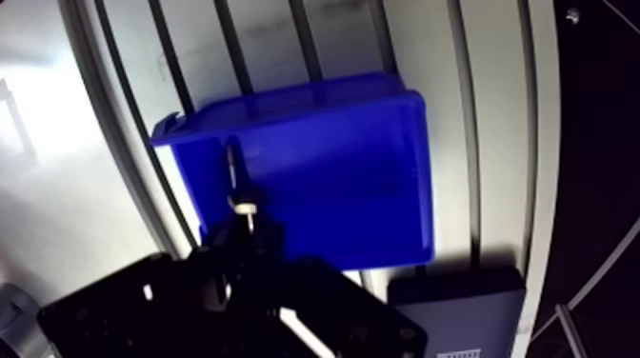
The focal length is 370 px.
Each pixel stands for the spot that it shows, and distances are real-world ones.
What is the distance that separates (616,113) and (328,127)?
1.44 meters

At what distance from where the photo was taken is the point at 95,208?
1.003ft

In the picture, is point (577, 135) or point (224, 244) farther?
point (577, 135)

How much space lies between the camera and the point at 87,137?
0.27m

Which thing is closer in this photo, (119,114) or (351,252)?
(351,252)

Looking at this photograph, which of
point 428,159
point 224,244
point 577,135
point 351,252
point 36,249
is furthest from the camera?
point 577,135

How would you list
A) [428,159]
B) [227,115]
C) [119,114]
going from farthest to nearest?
1. [119,114]
2. [227,115]
3. [428,159]

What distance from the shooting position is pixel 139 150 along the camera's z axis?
28.5cm

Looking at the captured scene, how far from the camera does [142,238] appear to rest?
31.4cm

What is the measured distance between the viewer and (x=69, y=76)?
241 millimetres

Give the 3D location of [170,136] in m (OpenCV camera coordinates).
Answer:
(-0.083, -0.030, 0.197)

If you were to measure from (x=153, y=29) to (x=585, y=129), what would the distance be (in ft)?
4.75

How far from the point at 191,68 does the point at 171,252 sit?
0.589ft

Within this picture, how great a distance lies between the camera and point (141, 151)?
0.932 feet

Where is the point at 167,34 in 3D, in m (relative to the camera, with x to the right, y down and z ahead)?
(-0.111, -0.115, 0.238)

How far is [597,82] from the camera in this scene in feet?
3.32

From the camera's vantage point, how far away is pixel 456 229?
11.14 inches

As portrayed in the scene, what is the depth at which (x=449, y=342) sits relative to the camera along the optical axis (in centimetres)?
34.2

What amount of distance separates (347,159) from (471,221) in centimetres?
12.1

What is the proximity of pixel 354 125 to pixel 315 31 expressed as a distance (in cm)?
6.9

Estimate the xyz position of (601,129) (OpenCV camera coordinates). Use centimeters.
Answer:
(111.5, -23.4, 109.1)

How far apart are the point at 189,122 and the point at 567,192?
152.2cm

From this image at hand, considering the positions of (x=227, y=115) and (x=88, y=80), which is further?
(x=88, y=80)
